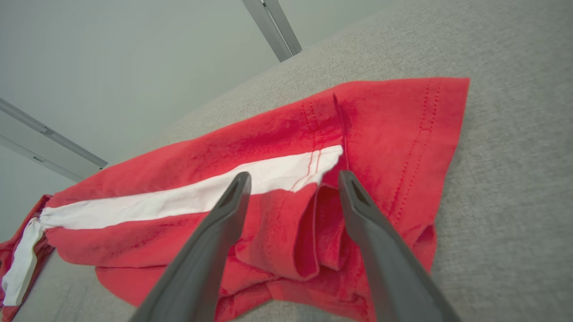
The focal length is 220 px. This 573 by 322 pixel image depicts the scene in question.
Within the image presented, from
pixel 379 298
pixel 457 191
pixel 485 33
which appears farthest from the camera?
pixel 485 33

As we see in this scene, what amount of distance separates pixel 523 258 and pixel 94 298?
317mm

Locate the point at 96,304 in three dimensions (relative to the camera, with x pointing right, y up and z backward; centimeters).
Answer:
(-17.8, -13.5, -19.7)

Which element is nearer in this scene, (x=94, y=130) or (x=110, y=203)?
(x=110, y=203)

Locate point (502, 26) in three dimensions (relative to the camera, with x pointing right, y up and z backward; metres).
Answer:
(0.150, 0.093, -0.146)

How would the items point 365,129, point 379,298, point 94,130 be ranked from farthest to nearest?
point 94,130 > point 365,129 > point 379,298

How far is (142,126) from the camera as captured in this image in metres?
0.851

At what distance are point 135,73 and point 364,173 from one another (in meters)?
0.810

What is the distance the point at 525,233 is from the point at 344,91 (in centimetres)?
10.2

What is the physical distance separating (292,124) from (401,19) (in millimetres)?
184

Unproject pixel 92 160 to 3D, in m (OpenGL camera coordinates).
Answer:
(-0.903, -0.002, -1.002)

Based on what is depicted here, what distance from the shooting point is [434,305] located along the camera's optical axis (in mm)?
53

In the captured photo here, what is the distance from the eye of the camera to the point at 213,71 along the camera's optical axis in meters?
0.665

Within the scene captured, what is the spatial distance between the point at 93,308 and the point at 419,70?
1.134 feet

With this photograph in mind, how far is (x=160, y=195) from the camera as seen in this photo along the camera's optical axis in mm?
168

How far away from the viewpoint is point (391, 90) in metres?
0.120

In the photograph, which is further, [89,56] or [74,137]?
[74,137]

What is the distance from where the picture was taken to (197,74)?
67.4cm

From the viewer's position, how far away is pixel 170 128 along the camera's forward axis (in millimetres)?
400

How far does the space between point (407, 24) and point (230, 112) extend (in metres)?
0.214

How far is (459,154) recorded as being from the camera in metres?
0.111

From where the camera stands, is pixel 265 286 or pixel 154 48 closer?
pixel 265 286

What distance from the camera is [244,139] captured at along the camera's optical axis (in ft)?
0.481
